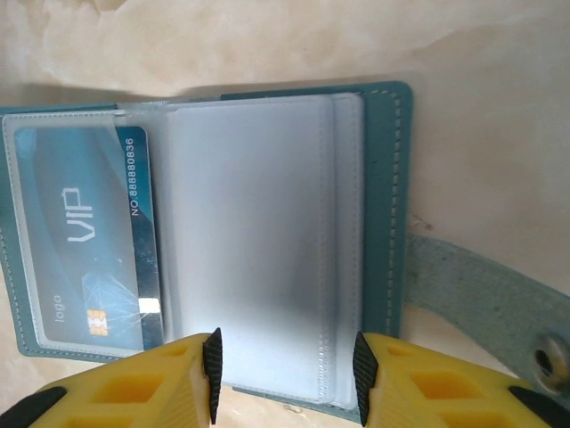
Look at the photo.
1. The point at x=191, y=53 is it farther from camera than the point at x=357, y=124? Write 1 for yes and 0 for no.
1
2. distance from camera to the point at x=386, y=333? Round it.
0.10 metres
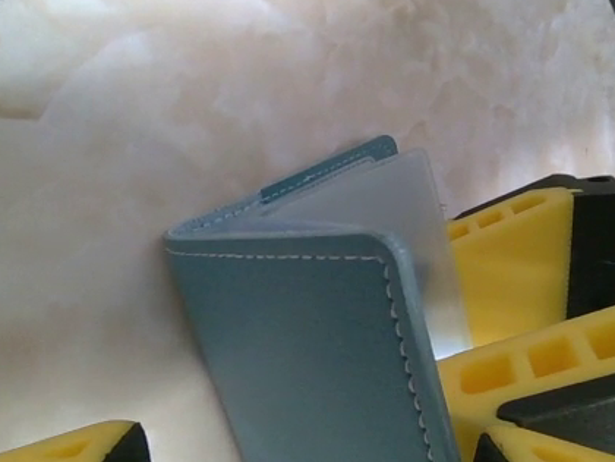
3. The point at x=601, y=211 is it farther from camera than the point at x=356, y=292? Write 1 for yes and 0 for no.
1
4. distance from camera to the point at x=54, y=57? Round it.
0.12 metres
